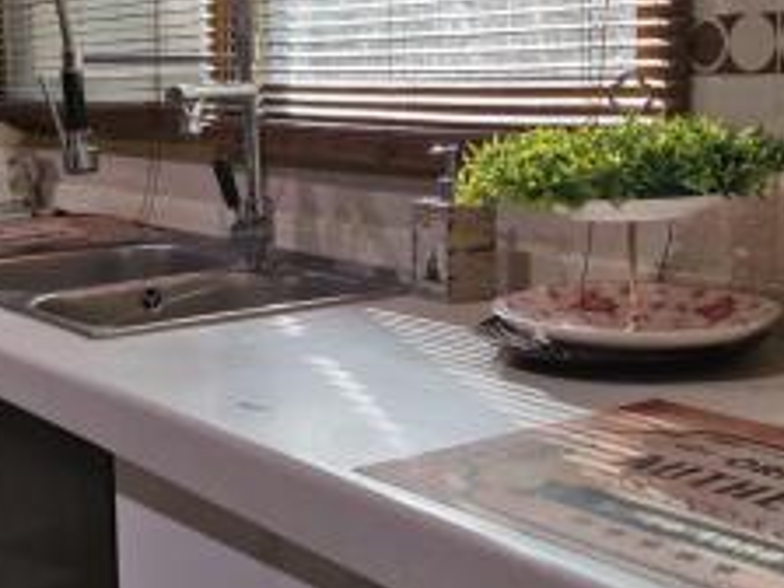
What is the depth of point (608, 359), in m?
1.13
